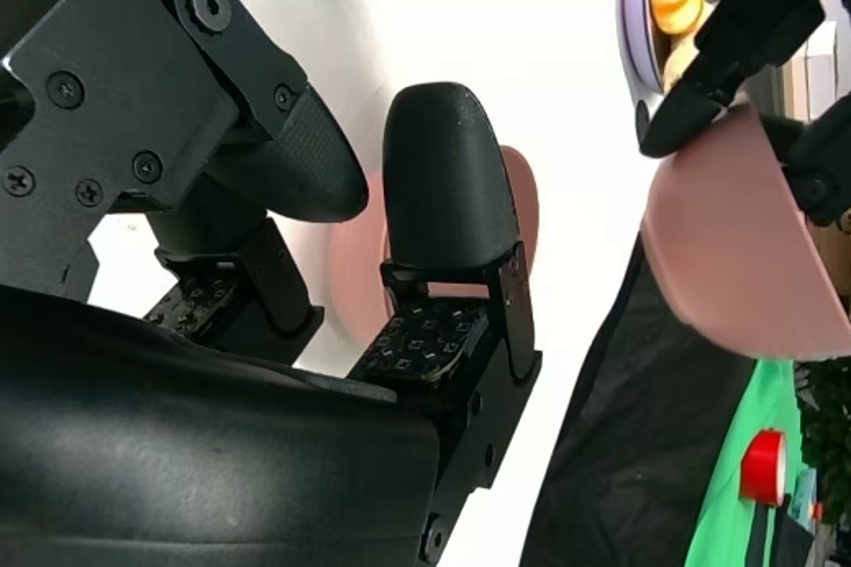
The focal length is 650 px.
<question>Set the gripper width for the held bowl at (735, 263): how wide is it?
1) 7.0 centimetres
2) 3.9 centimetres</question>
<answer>1) 7.0 centimetres</answer>
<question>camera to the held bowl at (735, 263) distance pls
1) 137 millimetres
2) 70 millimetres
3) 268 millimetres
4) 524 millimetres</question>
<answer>3) 268 millimetres</answer>
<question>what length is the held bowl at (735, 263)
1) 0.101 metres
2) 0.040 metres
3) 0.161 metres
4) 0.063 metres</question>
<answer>1) 0.101 metres</answer>
